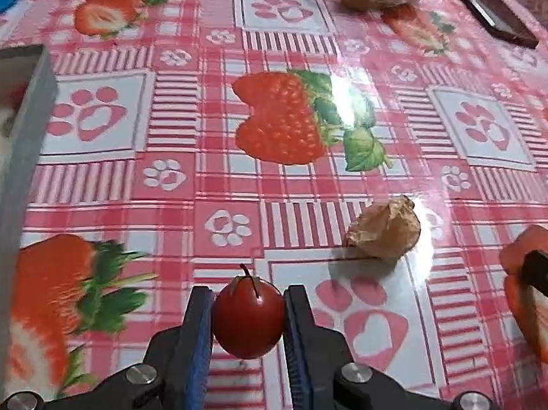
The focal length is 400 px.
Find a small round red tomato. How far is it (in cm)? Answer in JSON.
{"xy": [248, 319], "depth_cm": 10.7}
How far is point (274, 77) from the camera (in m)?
0.235
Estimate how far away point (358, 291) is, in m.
0.160
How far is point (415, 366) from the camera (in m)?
0.141
